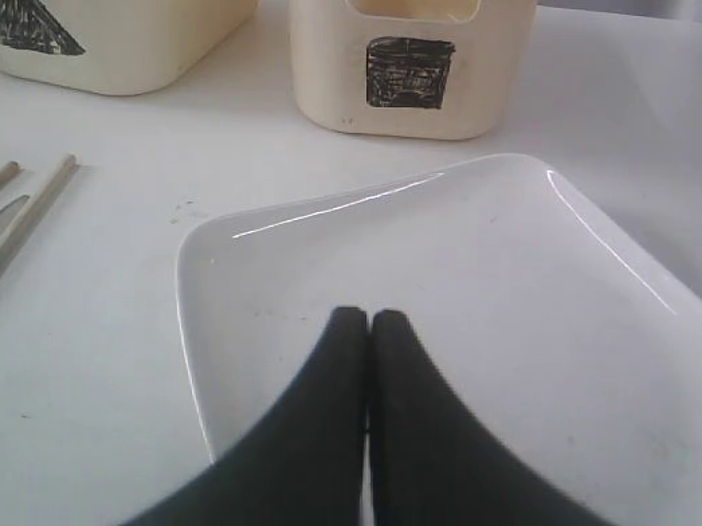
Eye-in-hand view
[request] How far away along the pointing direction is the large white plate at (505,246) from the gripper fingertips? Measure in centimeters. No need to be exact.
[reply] 24 cm.
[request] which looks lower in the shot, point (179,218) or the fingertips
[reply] The fingertips.
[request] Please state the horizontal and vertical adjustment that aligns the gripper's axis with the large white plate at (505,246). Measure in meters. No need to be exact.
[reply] 0.08 m right / 0.10 m down.
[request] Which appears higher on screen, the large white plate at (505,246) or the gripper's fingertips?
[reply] The large white plate at (505,246).
